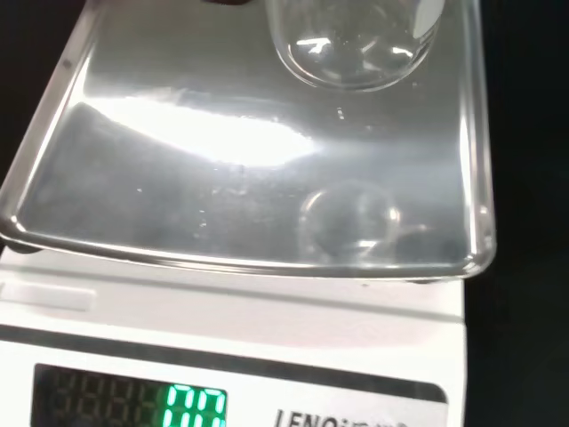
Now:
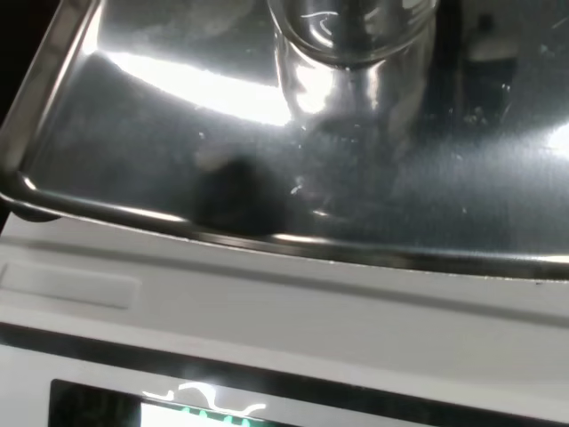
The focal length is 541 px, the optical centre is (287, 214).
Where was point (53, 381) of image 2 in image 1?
[36, 364]
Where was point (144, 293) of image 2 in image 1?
[100, 300]
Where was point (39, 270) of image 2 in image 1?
[26, 287]
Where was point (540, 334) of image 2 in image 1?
[363, 317]
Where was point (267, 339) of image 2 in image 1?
[184, 328]
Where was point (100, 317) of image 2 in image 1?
[69, 317]
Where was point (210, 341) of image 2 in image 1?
[145, 331]
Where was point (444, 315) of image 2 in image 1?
[303, 307]
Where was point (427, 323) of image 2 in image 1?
[291, 313]
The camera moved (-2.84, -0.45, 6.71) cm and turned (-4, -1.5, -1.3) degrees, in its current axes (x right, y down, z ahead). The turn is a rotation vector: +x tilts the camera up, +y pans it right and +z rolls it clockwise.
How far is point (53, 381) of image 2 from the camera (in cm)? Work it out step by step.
Match in image 1: (36, 364)
Lens distortion: small
Corrected for the turn = (36, 364) rotated by (4, 1.5, 1.3) degrees = (54, 317)
Shift in y = 317 - 381 = -64 px
Pixels from centre = 317 - 214 = 103 px
Depth = (focal length * move down - pixels from centre * move ahead) / shift = (541 * (-0.45) - 103 * 6.71) / (-64) = (-243.45 - 691.13) / (-64) = -934.58 / (-64) = 14.6 cm
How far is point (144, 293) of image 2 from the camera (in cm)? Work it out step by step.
Match in image 1: (100, 300)
Lens distortion: small
Corrected for the turn = (100, 300) rotated by (4, 1.5, 1.3) degrees = (116, 257)
Shift in y = 257 - 293 = -36 px
Pixels from centre = 257 - 214 = 43 px
Depth = (focal length * move down - pixels from centre * move ahead) / shift = (541 * (-0.45) - 43 * 6.71) / (-36) = (-243.45 - 288.53) / (-36) = -531.98 / (-36) = 14.8 cm
